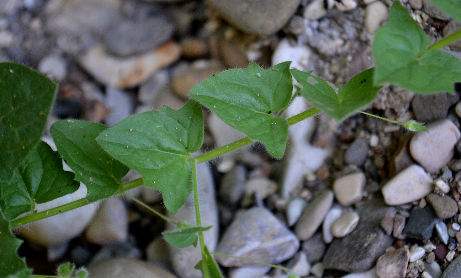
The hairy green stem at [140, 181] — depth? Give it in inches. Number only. 7.0
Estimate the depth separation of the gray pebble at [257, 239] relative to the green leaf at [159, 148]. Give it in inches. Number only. 1.4
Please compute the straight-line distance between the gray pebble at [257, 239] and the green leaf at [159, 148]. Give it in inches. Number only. 2.2
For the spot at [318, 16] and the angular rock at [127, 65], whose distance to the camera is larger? angular rock at [127, 65]
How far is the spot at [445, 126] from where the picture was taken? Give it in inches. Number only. 7.4
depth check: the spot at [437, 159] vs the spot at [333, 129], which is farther spot at [333, 129]
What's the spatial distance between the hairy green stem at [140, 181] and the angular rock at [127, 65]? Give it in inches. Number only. 4.4
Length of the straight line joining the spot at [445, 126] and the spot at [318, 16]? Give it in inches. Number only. 2.6
